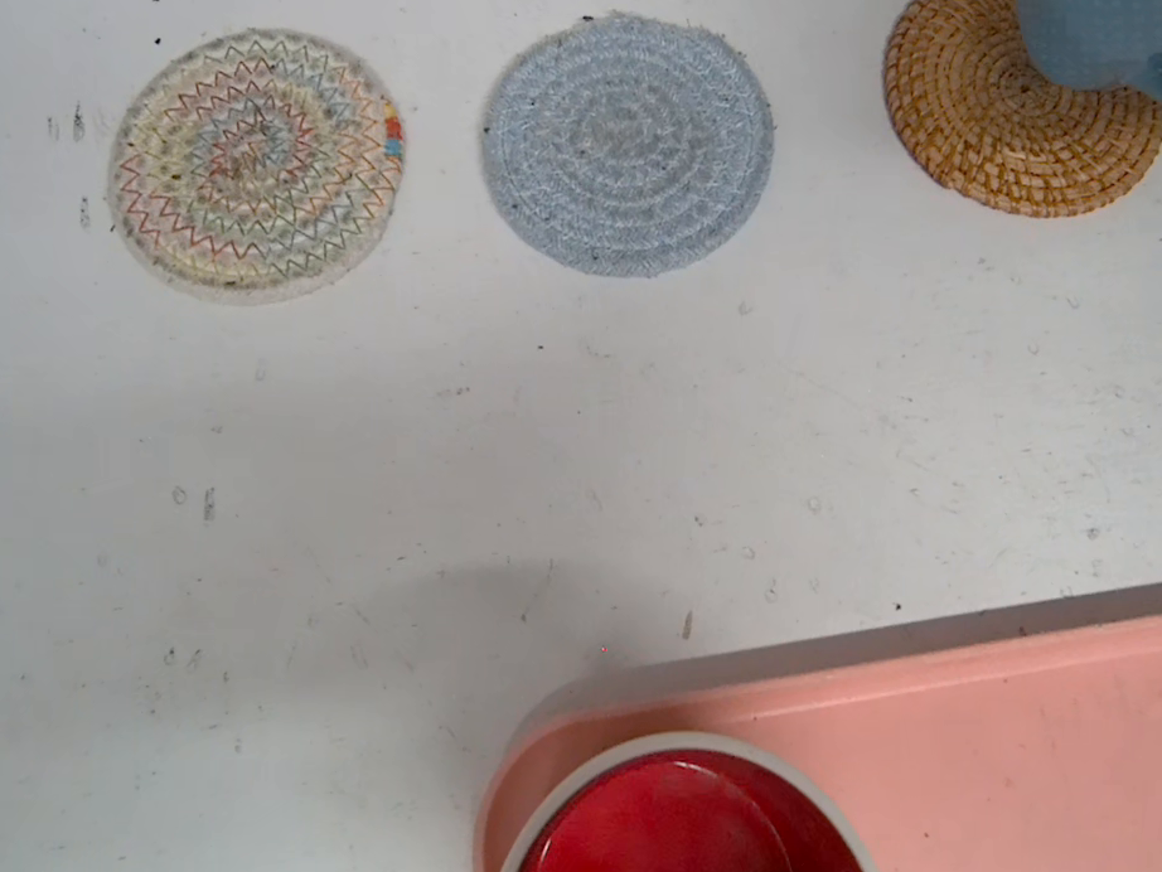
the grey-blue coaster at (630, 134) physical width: 11 centimeters
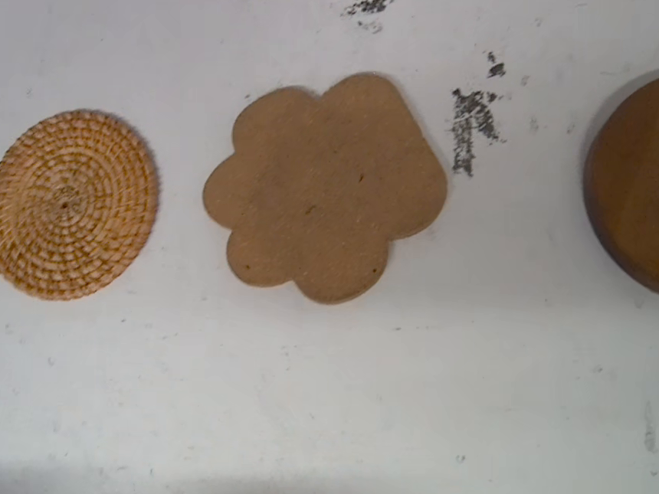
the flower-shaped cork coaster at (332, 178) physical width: 12 centimeters
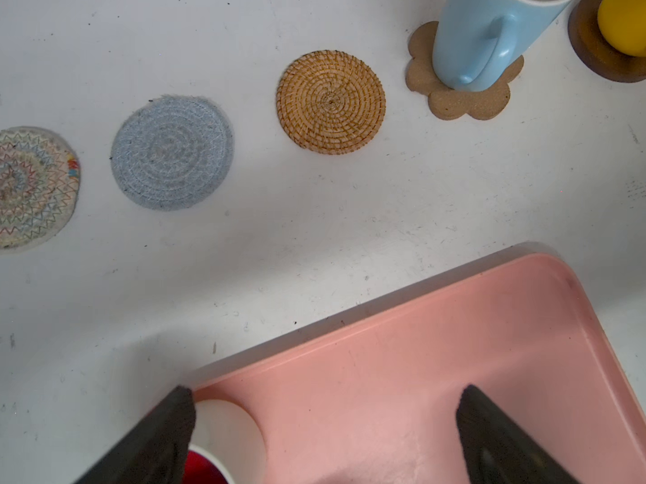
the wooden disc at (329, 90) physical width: 11 centimeters
